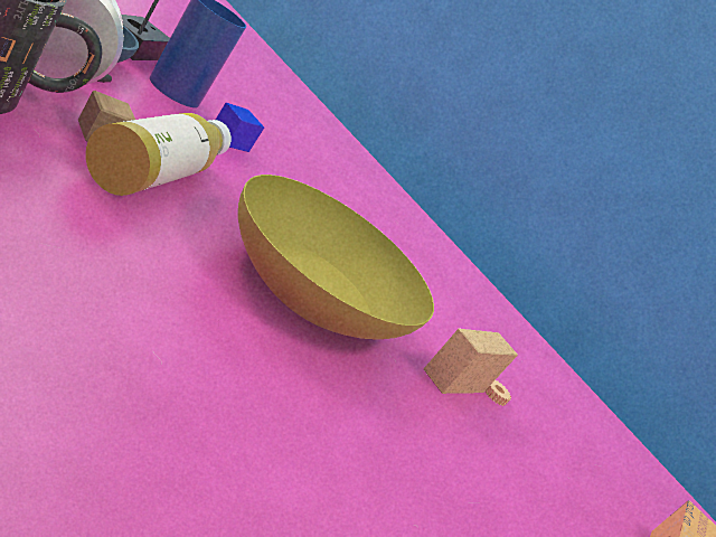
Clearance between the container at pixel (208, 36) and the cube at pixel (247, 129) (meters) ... 0.034 metres
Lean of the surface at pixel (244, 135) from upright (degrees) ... 0 deg
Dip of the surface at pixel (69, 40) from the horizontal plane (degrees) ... 90 deg
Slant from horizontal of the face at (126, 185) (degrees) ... 90 deg
